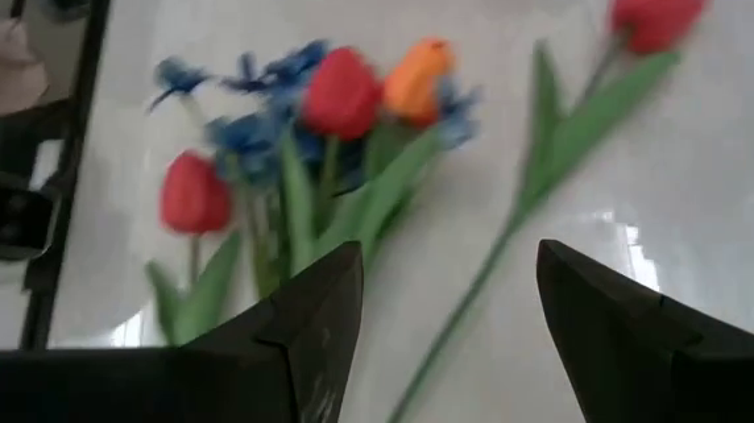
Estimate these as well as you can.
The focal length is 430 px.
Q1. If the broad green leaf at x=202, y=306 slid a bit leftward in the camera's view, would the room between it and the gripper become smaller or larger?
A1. Larger

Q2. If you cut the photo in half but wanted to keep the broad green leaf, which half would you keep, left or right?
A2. Left

